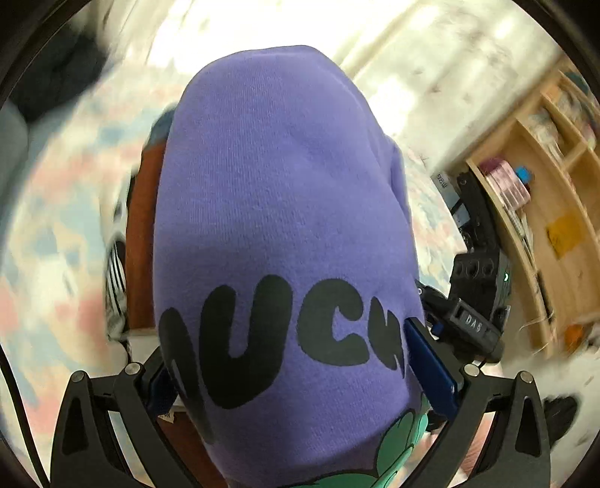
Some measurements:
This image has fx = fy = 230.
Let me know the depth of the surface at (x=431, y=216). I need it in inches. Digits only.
29.4
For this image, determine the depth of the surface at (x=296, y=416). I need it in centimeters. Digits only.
5.5
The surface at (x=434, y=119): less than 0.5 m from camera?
no
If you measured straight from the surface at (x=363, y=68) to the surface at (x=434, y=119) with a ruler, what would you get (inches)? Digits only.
17.7
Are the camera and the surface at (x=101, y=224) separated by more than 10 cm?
yes
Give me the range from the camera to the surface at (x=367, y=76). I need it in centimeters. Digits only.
74.3
